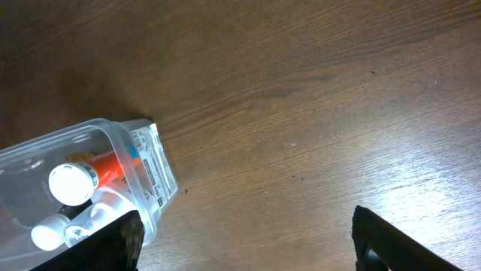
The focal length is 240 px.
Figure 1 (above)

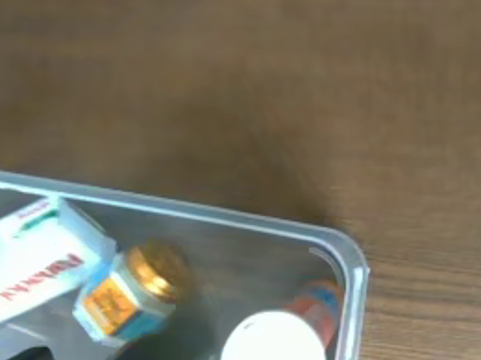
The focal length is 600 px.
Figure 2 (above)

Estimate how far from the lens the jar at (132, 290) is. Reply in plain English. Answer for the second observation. Approximately 12.8 inches.
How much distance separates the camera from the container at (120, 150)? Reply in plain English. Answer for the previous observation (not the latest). About 8.8 inches from the camera.
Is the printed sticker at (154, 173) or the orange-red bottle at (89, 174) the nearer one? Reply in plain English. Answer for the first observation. The orange-red bottle is the nearer one.
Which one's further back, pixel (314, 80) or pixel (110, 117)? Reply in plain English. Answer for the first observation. Pixel (110, 117) is deeper.
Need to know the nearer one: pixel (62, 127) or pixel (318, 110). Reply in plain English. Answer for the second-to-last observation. It's pixel (318, 110).
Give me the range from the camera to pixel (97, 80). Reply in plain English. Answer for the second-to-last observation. 12.6 inches.
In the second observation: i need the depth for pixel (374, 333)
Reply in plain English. That's 13.0 inches.
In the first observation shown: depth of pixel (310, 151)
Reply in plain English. Roughly 11.7 inches.
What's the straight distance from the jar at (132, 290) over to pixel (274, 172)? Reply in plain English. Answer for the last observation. roughly 4.0 inches
